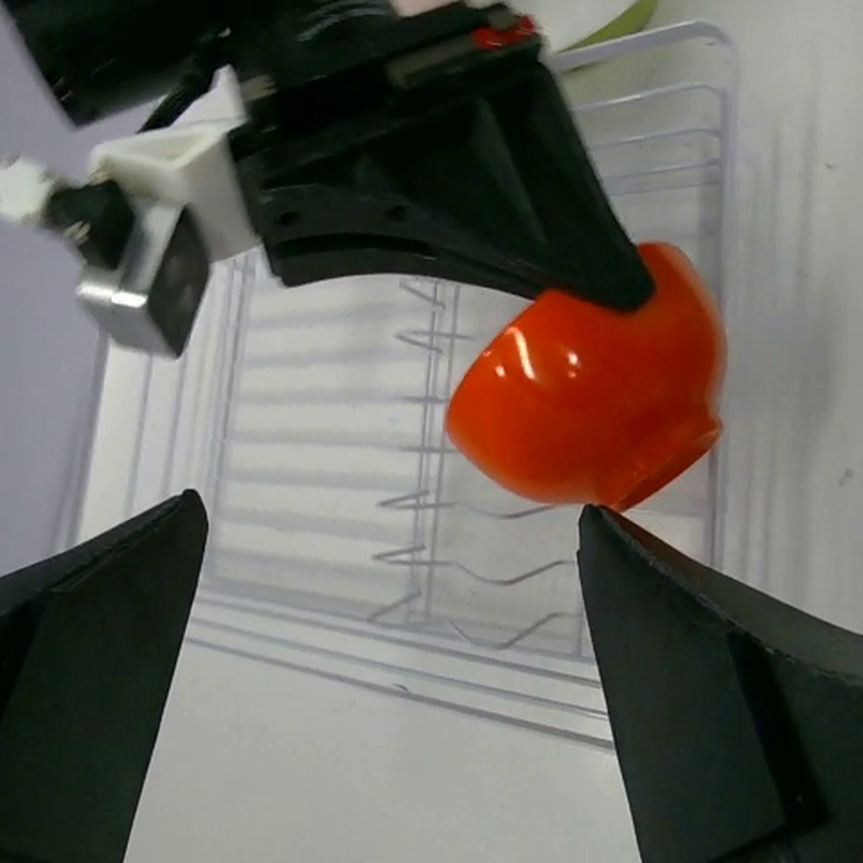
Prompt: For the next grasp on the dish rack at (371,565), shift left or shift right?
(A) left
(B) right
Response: (A) left

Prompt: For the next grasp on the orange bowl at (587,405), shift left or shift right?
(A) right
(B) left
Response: (A) right

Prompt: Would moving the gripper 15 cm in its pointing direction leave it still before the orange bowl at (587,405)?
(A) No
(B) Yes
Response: (A) No

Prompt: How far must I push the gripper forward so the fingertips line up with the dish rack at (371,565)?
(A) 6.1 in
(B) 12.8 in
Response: (A) 6.1 in

